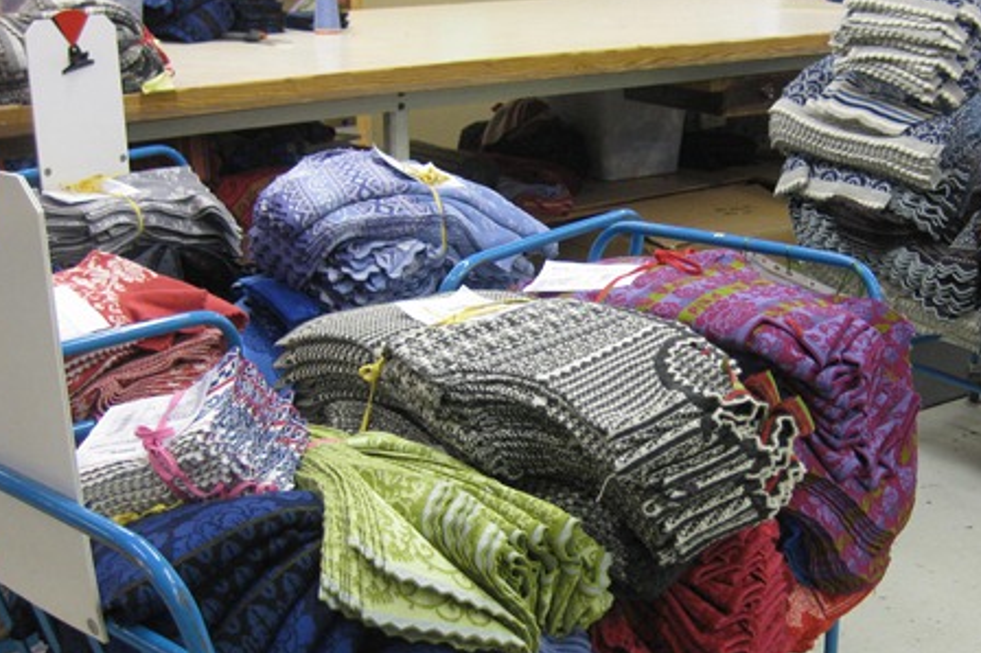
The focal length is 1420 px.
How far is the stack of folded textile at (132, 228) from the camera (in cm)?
211.1
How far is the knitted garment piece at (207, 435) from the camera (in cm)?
131.1
